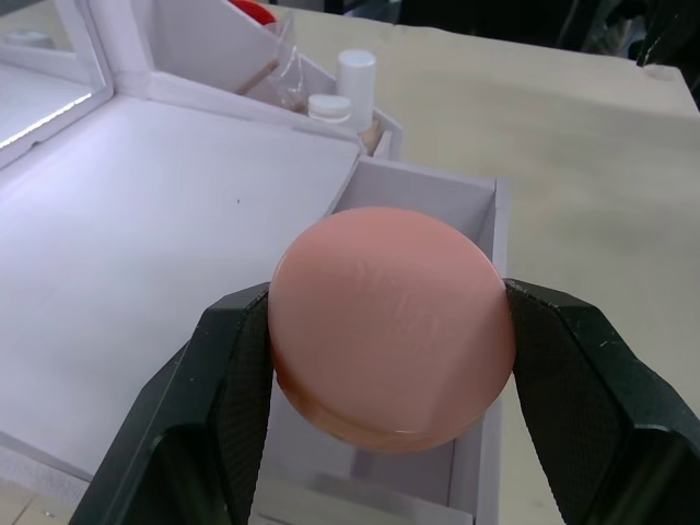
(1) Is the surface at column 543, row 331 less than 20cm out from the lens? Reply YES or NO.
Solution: YES
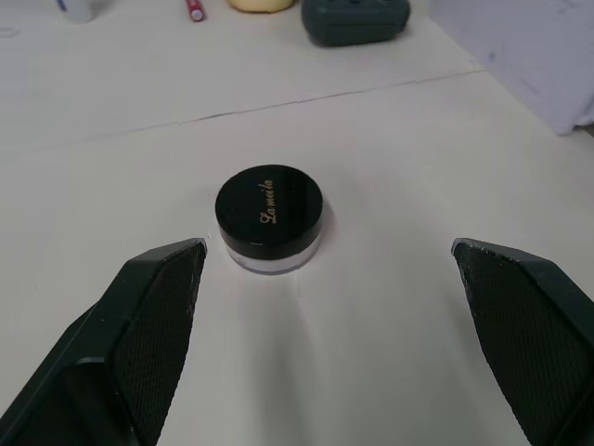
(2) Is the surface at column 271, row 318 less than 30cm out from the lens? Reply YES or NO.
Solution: YES
